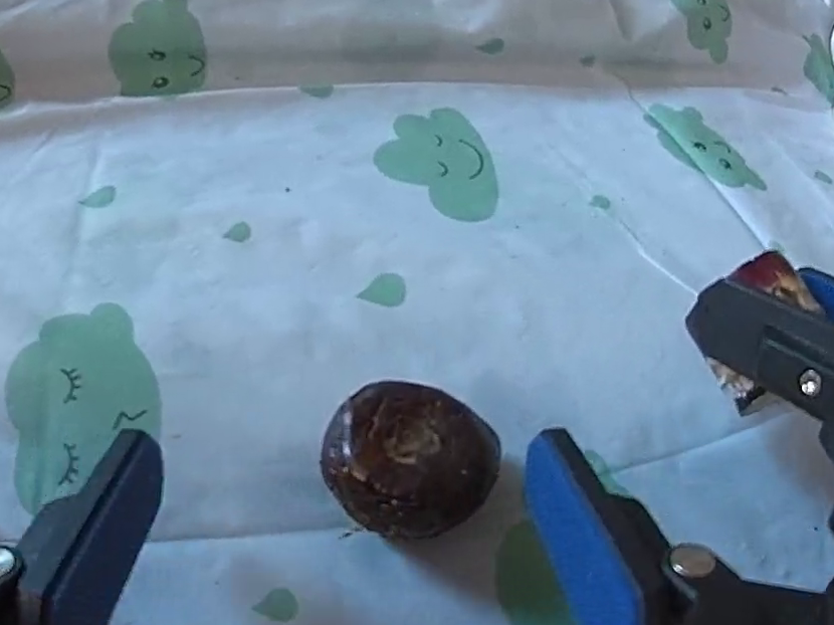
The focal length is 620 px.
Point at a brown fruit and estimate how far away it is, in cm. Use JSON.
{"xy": [407, 460], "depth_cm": 11.8}
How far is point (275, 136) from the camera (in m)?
0.231
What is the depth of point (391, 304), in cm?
17.4
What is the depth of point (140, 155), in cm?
22.1
